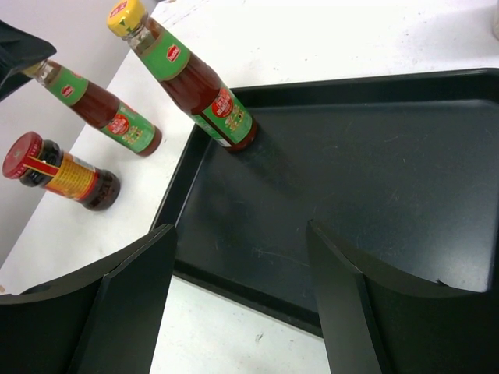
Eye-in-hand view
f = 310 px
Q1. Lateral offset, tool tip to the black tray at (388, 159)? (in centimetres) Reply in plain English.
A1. I'd say 13.2cm right.

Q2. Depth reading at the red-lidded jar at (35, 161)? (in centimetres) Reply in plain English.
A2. The red-lidded jar at (35, 161) sits about 37.4cm away.

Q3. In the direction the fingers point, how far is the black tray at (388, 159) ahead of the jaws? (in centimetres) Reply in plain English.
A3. Close to 11.9cm.

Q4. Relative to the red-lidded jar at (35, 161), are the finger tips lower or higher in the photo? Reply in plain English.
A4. The finger tips are lower in the photo.

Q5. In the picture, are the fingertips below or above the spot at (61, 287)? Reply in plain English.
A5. In the picture, the fingertips are above the spot at (61, 287).

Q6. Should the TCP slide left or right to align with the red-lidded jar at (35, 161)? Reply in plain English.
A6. The red-lidded jar at (35, 161)? left.

